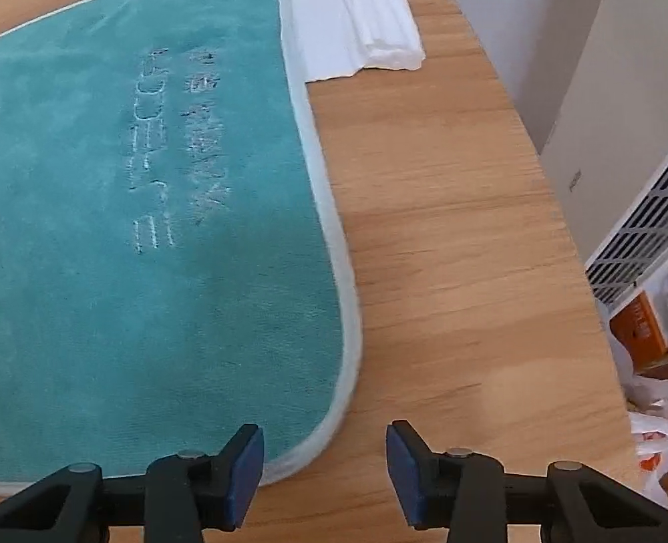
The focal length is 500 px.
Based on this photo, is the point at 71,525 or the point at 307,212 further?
the point at 307,212

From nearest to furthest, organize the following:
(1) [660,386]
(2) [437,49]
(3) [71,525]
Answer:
(3) [71,525] → (2) [437,49] → (1) [660,386]

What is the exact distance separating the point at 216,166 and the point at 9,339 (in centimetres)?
12.4

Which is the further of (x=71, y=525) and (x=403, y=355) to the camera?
(x=403, y=355)

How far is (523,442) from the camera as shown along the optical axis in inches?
6.27

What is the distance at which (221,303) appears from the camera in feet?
0.619

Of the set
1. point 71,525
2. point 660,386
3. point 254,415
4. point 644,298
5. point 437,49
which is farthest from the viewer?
point 644,298

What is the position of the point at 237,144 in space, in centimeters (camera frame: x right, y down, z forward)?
(-4.4, -5.9, 22.4)

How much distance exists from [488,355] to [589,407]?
0.044m

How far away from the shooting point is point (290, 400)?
17.0 cm

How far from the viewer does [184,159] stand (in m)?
0.223

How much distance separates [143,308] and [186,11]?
0.202 metres

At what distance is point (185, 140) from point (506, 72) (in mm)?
469

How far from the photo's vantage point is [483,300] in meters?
0.184

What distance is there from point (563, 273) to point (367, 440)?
103mm

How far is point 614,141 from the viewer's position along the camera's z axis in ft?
1.217

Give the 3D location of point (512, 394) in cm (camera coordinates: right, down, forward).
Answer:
(6.4, 4.3, 16.7)

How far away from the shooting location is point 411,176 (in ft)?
0.692

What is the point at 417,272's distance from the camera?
19.1 cm

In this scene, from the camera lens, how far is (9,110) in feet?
0.835

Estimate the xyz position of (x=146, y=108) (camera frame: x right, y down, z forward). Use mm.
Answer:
(-98, -88, 241)

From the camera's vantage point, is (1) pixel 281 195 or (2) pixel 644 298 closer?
(1) pixel 281 195

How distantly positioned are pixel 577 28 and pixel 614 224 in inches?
10.00
